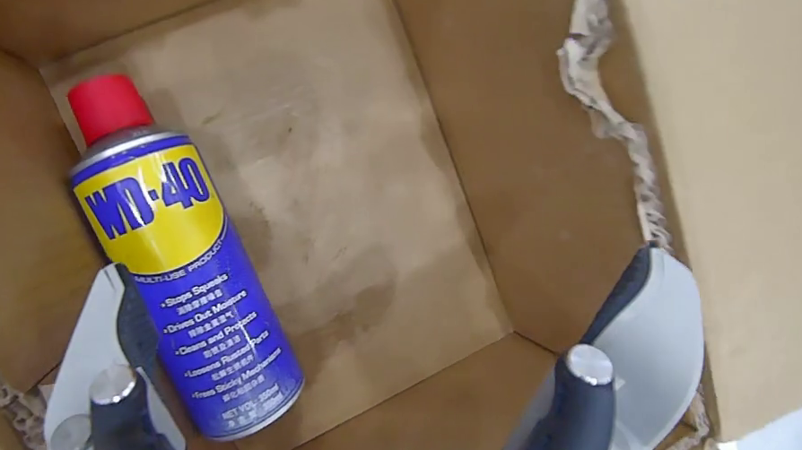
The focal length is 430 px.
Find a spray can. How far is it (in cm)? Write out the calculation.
Pixel: (185, 265)
Endpoints: (88, 79), (267, 426)
Size in the image = sqrt((267 - 88)^2 + (426 - 79)^2) = 390 px
Actual size: about 19.7 cm
Distance from the camera = focal length * actual size / size in the image = 430 * 19.7 / 390 = 21.7 cm
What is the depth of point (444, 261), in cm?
31.1
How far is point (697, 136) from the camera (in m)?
0.15
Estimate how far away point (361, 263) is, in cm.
29.6
